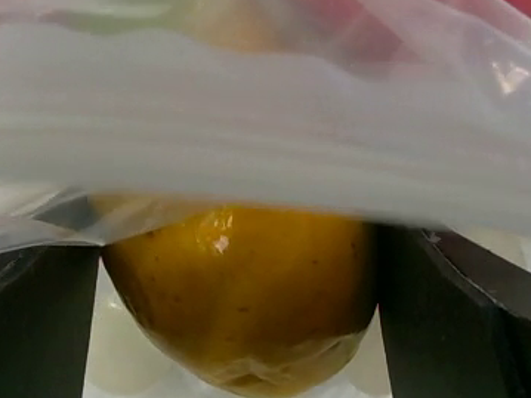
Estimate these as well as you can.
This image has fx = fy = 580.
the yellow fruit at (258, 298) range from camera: 10.7 centimeters
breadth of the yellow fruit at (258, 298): 5.2 centimeters
